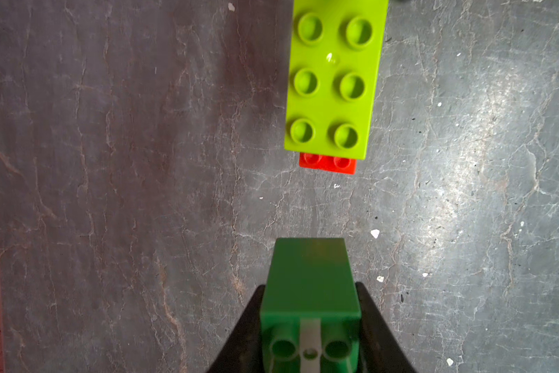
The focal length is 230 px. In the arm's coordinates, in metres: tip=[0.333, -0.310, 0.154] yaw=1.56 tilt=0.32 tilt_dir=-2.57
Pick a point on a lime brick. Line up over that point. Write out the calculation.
Lime brick: pixel (341, 7)
Going straight down, the gripper lands at: (310, 295)
Error right in the picture ≈ 0.010 m
Error up in the picture ≈ 0.100 m
Picture right, in the arm's axes = (cos(yaw), sin(yaw)) = (cos(1.56), sin(1.56)) = (0.011, 1.000)
Picture up, in the arm's axes = (-sin(yaw), cos(yaw)) = (-1.000, 0.011)
Move = error right × picture right + error up × picture up = 0.010 × (0.011, 1.000) + 0.100 × (-1.000, 0.011) = (-0.100, 0.011) m
Goal = tip + move = (0.333, -0.310) + (-0.100, 0.011) = (0.233, -0.299) m
Distance to move = √((-0.100)² + 0.011²) = 0.101 m
Lined up before the move (within 0.02 m)? 0.101 ≥ 0.02, so no
